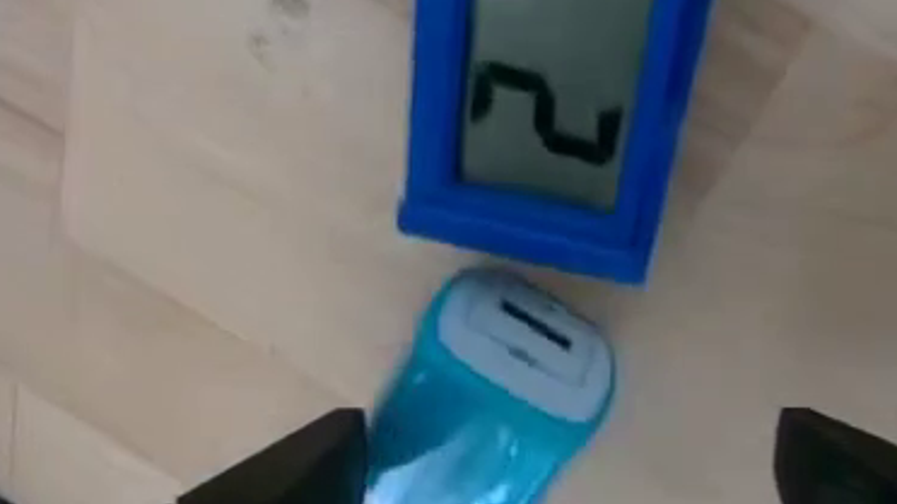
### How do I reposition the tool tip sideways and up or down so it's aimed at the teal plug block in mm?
left 11 mm, up 4 mm

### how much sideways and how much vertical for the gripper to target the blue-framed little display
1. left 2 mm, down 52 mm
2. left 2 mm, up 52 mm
2.

